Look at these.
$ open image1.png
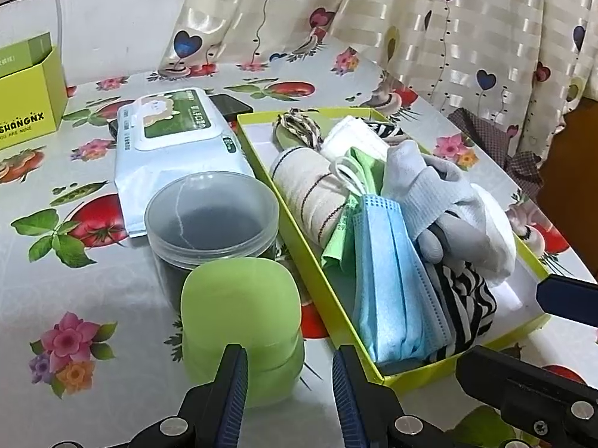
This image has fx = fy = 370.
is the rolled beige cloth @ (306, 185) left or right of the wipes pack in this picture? right
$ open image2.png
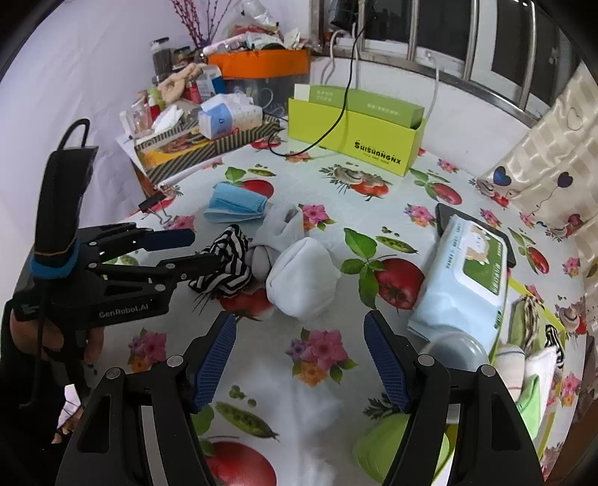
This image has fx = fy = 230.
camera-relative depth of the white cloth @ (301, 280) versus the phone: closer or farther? closer
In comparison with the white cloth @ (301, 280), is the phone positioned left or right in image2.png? right
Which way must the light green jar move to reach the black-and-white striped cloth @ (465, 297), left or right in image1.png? right
